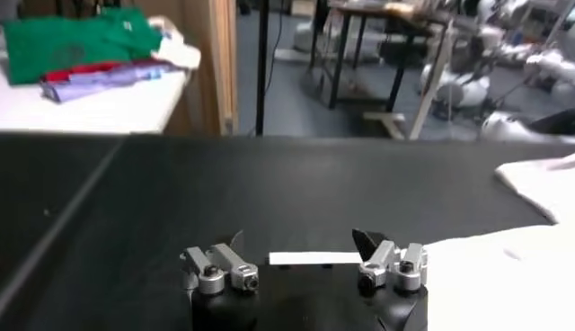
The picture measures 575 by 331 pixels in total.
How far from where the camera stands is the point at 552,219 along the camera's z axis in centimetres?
37.8

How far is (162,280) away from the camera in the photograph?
10.61 inches

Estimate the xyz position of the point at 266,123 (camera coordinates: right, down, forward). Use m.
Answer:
(-0.158, -0.313, 2.156)

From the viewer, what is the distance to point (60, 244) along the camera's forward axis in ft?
0.95

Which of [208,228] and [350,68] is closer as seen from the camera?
[208,228]

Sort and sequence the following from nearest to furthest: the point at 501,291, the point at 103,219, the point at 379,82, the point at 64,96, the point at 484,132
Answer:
the point at 501,291
the point at 103,219
the point at 64,96
the point at 484,132
the point at 379,82

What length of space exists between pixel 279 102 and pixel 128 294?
89.93 inches

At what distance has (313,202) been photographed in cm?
36.6

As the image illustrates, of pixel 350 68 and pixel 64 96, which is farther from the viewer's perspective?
pixel 350 68

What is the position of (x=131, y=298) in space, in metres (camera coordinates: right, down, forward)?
(-0.136, 0.114, 0.254)

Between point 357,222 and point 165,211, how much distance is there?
0.724 ft

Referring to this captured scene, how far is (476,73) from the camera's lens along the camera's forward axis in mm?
1918

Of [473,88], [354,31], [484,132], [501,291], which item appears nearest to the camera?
[501,291]

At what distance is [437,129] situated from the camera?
2306 millimetres

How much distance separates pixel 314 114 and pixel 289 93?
1.417 feet

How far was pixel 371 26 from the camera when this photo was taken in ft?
12.79

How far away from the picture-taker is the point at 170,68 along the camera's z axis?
0.67 m

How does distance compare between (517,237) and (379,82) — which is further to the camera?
(379,82)

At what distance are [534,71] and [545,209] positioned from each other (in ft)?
4.42

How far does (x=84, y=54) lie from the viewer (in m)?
0.59

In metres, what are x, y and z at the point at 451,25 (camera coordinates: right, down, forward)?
(0.730, -0.629, 1.307)

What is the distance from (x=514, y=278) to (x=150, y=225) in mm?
380

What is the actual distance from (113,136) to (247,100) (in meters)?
2.04
